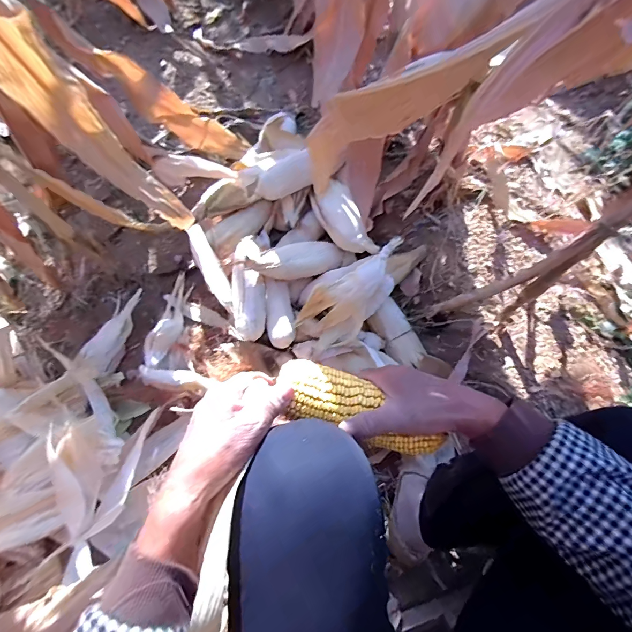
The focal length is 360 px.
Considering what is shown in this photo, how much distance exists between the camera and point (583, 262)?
2.841 feet

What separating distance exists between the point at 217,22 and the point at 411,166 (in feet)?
3.52

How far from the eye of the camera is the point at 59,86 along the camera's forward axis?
458mm

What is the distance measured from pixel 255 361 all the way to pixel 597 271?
0.83 metres

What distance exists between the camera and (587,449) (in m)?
0.29

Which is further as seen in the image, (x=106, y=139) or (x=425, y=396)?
(x=106, y=139)

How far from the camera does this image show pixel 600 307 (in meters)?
0.76

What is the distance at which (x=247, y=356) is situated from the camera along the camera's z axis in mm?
732

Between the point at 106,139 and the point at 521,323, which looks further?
the point at 521,323

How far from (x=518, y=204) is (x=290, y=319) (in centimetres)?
60.3

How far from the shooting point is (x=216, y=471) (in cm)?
28.1

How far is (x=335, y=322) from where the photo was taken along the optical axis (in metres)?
0.70

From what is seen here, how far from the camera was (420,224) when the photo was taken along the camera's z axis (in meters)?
0.79

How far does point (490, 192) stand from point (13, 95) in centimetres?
82.7

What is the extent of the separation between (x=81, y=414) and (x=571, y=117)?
1416 mm

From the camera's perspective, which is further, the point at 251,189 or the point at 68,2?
the point at 68,2

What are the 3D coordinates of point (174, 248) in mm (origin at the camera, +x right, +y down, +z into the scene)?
(-326, -154, 834)

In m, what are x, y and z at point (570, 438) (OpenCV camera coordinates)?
(0.209, 0.101, 0.298)

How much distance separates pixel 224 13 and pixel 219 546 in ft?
5.27

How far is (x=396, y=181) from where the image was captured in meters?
0.74

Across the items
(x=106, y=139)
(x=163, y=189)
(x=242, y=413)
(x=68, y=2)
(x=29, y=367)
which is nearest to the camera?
(x=242, y=413)

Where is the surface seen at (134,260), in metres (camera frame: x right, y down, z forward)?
(-0.417, -0.128, 0.831)

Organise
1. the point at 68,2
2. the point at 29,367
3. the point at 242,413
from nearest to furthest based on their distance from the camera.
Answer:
the point at 242,413 < the point at 29,367 < the point at 68,2
